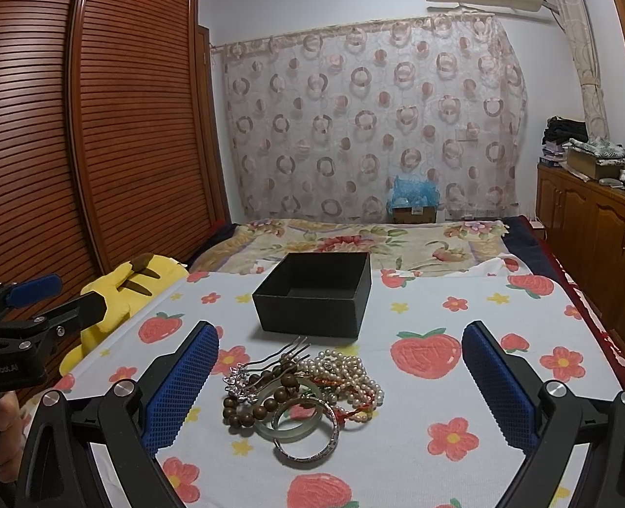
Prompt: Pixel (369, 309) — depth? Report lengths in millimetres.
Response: approximately 398 mm

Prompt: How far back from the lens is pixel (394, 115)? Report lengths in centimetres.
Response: approximately 192.5 cm

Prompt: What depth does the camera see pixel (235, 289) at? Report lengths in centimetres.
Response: approximately 50.9 cm

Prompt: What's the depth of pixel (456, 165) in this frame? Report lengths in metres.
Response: approximately 1.919 m

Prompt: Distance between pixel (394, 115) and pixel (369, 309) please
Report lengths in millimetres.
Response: approximately 1927 mm

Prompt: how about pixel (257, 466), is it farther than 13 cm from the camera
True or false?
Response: true

